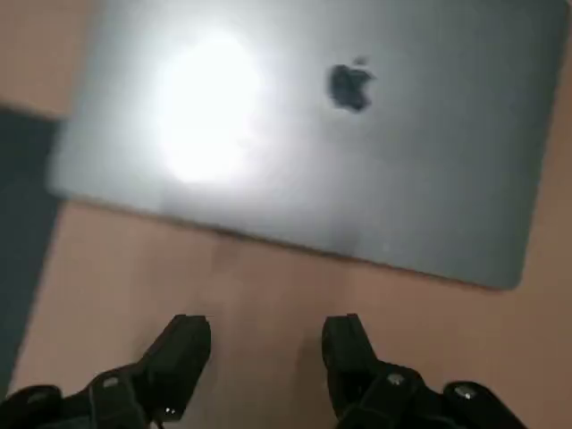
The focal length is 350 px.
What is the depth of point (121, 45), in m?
0.193
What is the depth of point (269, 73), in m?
0.206
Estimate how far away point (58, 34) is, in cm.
19.0
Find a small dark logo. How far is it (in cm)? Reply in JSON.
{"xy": [346, 82], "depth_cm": 21.4}
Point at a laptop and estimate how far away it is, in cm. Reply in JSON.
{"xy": [366, 130], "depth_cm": 21.6}
